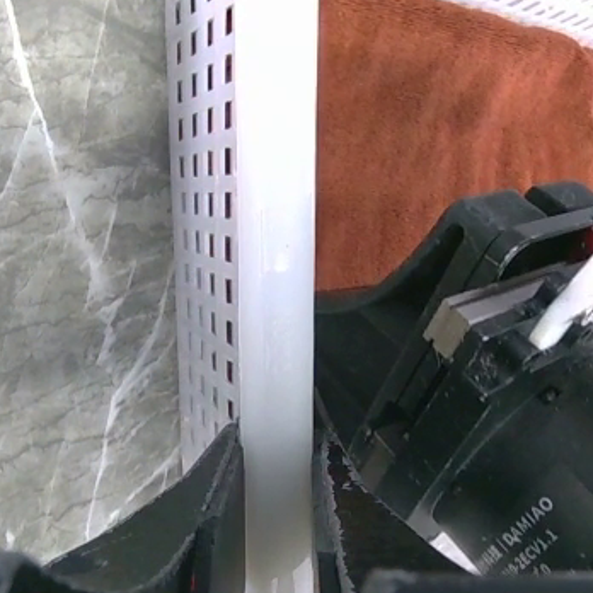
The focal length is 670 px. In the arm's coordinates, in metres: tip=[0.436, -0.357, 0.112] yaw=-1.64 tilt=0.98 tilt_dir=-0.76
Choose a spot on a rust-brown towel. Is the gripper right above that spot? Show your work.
Rust-brown towel: pixel (447, 103)
Going straight down, the gripper lands at: (97, 378)
Error right in the image ~ 0.136 m
Error up in the image ~ 0.100 m
Image right, in the arm's axes = (cos(yaw), sin(yaw)) = (cos(-1.64), sin(-1.64)) = (-0.069, -0.998)
Image up, in the arm's axes = (-sin(yaw), cos(yaw)) = (0.998, -0.069)
Move = error right * image right + error up * image up = 0.136 * (-0.069, -0.998) + 0.100 * (0.998, -0.069) = (0.090, -0.143) m
New position = tip + move = (0.436, -0.357) + (0.090, -0.143) = (0.526, -0.500) m
Length of the move = sqrt(0.090**2 + (-0.143)**2) = 0.169 m
Lined up (within 0.02 m)? 0.169 >= 0.02, so no
